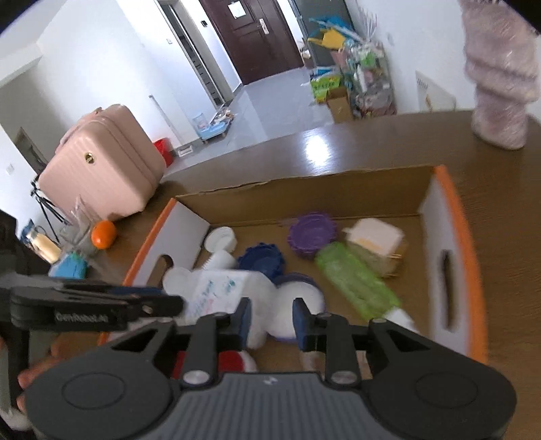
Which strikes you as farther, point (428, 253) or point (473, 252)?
point (428, 253)

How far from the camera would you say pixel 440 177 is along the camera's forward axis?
0.186 m

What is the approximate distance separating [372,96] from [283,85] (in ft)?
7.056

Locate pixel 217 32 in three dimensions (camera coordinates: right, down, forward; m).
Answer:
(-0.943, -3.666, 3.122)

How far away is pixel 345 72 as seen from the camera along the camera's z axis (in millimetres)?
1839

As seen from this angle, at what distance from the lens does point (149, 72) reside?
1.888 m

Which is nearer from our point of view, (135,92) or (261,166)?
(261,166)

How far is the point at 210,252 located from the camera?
0.313 m

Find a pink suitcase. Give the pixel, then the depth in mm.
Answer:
(101,162), 385 mm

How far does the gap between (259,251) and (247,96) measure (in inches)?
154.69

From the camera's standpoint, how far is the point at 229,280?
0.214 m

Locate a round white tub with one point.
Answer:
[309, 295]

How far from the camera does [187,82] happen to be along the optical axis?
2502 millimetres

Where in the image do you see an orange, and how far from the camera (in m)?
(103, 234), 0.454 m

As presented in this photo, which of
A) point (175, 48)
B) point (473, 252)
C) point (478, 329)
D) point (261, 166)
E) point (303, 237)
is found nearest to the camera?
point (478, 329)

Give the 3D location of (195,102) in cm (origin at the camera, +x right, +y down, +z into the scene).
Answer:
(-95.2, -176.5, 267.3)

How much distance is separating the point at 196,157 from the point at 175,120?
541 millimetres

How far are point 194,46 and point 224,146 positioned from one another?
2042 mm

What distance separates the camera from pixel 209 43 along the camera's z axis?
2983mm

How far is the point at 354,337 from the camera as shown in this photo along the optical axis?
85 millimetres
